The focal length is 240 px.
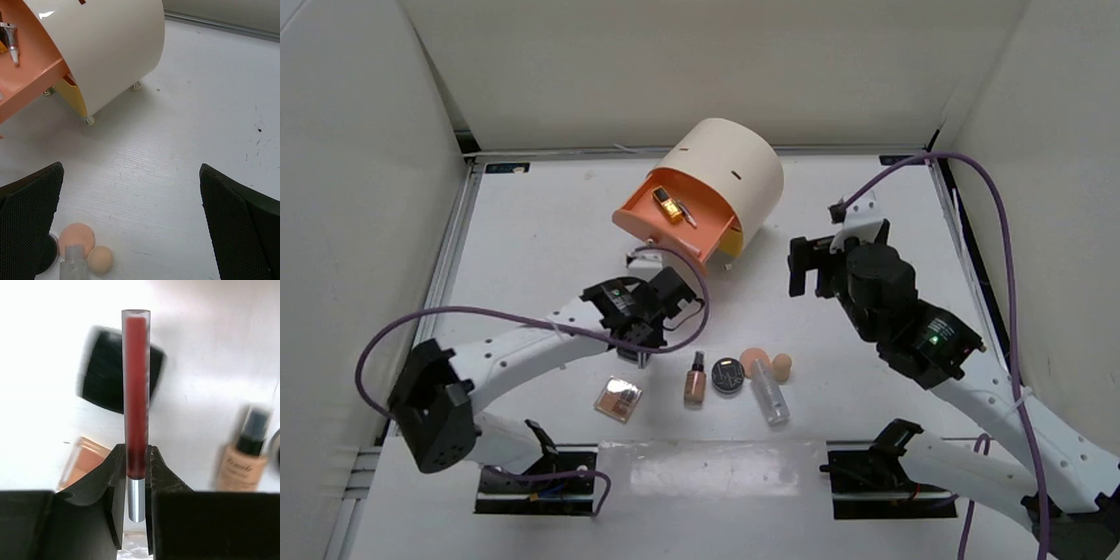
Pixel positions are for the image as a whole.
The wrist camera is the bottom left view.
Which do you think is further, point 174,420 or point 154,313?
point 174,420

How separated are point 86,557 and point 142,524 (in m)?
0.234

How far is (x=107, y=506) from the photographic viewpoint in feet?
0.245

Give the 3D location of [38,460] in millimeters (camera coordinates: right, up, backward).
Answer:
(-110, -44, -264)

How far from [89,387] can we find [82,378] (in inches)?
0.40

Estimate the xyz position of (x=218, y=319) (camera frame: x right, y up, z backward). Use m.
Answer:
(0.066, 0.085, -0.203)

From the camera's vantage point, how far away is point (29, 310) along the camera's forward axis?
21.5 cm

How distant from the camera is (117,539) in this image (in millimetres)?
95

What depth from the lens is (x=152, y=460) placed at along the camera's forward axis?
0.113m

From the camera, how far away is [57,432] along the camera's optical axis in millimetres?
251

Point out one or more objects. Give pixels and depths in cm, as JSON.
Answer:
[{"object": "slim red lip gloss tube", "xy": [137, 390], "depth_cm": 11.8}, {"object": "black square compact", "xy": [104, 369], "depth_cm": 20.6}, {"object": "rose-gold palette", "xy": [82, 461], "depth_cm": 25.5}, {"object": "beige foundation bottle", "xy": [248, 459], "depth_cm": 21.0}]

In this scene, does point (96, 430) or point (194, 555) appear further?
point (96, 430)

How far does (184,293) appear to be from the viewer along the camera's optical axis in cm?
19.9

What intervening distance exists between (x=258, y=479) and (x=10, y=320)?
0.874ft

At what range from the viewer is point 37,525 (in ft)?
0.117

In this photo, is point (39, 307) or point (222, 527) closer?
point (222, 527)

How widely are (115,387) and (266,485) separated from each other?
0.186 m

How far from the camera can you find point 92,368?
206 millimetres
